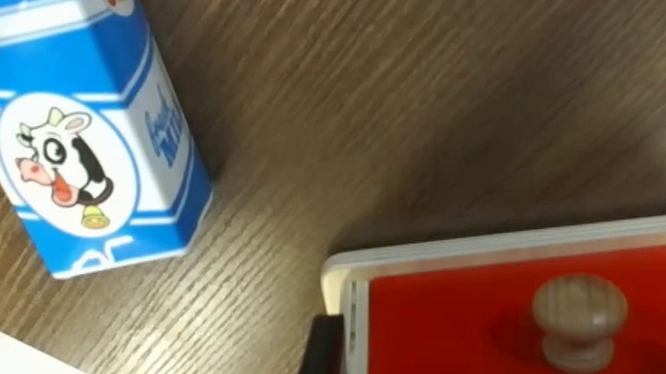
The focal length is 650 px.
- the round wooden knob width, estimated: 2.2 cm.
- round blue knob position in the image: No round blue knob visible.
